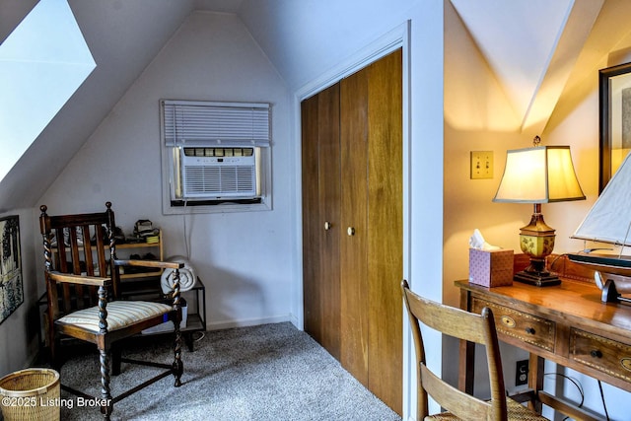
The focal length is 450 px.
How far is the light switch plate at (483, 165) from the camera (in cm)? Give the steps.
Opposite edges: (482, 150), (482, 179)
Real size ≈ 12.1 cm
Size in pixels = 179 - 150 = 29 px
Depth = focal length * real size / size in pixels = 450 * 12.1 / 29 = 187.8 cm
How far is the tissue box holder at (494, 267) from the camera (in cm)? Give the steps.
Opposite edges: (469, 267), (513, 267)
Real size ≈ 16.6 cm
Size in pixels = 513 - 469 = 44 px
Depth = focal length * real size / size in pixels = 450 * 16.6 / 44 = 169.8 cm
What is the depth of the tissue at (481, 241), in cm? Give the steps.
Opposite edges: (474, 229), (498, 249)
Real size ≈ 12.2 cm
Size in pixels = sqrt((498 - 474)^2 + (249 - 229)^2) = 31 px
Depth = focal length * real size / size in pixels = 450 * 12.2 / 31 = 177.1 cm
